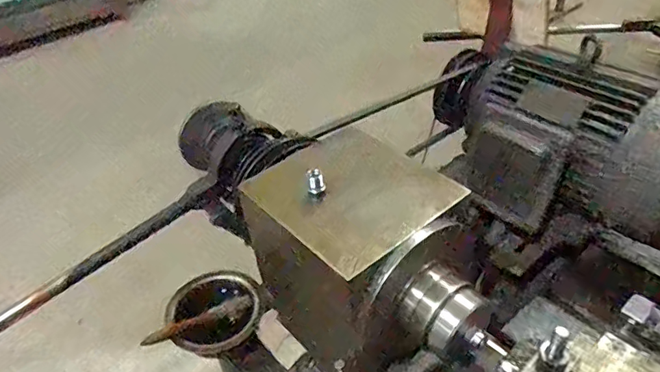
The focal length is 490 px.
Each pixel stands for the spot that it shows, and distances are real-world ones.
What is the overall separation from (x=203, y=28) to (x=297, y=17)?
0.780 feet

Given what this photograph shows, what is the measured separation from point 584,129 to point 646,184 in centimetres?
9.2

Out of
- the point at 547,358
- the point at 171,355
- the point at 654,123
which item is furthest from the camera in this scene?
the point at 171,355

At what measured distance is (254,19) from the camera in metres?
0.823

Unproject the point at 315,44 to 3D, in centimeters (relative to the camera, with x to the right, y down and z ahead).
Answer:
(-3.0, -28.8, 100.4)

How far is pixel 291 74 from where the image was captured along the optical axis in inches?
39.63

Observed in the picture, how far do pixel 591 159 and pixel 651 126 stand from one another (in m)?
0.074

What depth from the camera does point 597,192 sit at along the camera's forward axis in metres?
0.589

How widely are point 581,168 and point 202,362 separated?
1213mm

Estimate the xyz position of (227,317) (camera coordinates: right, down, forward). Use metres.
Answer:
(-0.145, 0.186, 0.698)

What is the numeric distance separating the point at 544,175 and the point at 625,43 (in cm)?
97.8

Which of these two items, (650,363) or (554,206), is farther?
(554,206)

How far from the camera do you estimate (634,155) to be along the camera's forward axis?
57.1 cm

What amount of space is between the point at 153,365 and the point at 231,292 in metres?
0.909

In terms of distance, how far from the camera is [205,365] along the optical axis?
144.5cm

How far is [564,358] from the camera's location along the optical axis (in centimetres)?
36.9

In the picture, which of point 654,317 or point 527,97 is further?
point 527,97

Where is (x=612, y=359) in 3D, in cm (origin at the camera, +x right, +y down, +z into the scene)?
(26.4, 16.3, 46.2)

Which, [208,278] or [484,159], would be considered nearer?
[484,159]

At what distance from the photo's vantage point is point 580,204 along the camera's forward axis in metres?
0.603

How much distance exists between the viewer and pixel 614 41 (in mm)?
1330

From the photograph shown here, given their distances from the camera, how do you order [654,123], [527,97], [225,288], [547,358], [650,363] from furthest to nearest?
[225,288] → [527,97] → [654,123] → [650,363] → [547,358]

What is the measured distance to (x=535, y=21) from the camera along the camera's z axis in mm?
875
